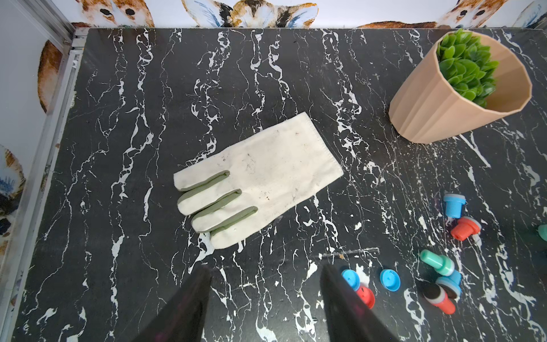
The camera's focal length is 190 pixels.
**Question:** Starting at the white glove at (270, 171) in the picture, which direction, left or right, leads horizontally to the green succulent at (466, 65)?
A. left
B. right
**Answer:** B. right

**Question:** Would denying that the green succulent at (466, 65) is to the left of the white glove at (270, 171) be a mistake?
A. yes
B. no
**Answer:** B. no

**Question:** In top-left-origin pixel coordinates, is the y of the green succulent at (466, 65) minus the y of the white glove at (270, 171) positive or negative?
A. negative
B. positive
**Answer:** A. negative

**Question:** If the photo were flipped upside down, which of the green succulent at (466, 65) or the white glove at (270, 171) would end up nearer the bottom edge?
A. the white glove
B. the green succulent
**Answer:** B. the green succulent

